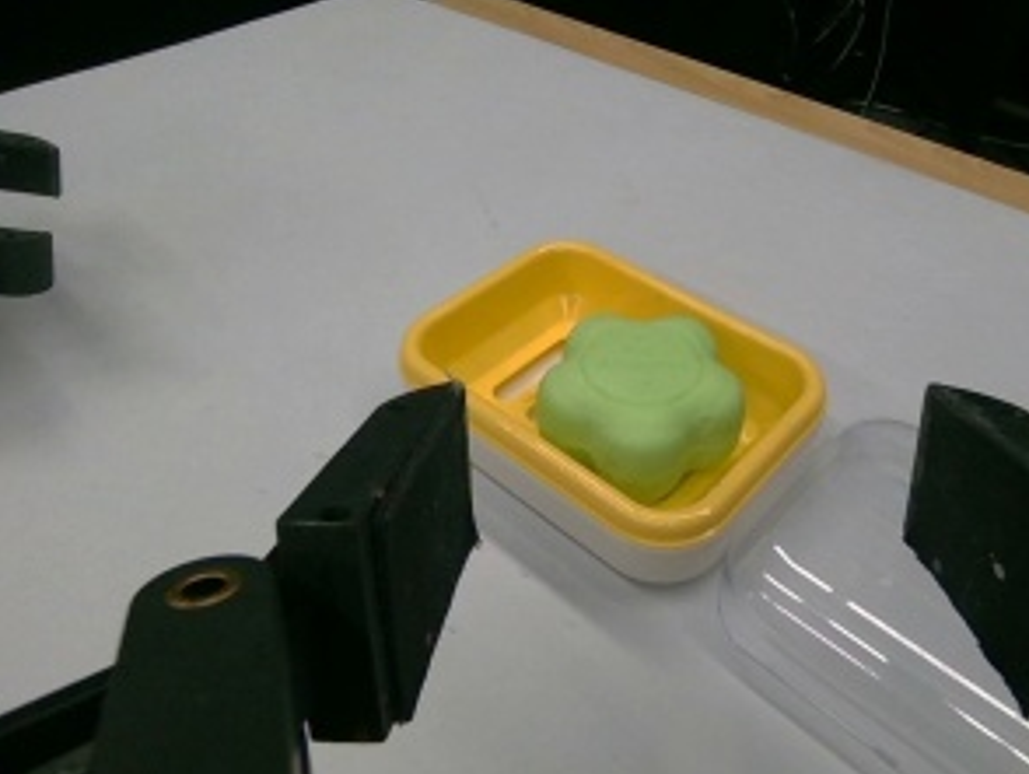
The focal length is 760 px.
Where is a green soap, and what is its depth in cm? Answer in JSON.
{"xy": [638, 411], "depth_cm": 22.3}
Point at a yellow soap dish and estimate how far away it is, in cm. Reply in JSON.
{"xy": [488, 337], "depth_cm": 28.5}
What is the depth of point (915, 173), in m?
0.40
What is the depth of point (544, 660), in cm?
21.7
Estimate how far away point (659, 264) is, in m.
0.35
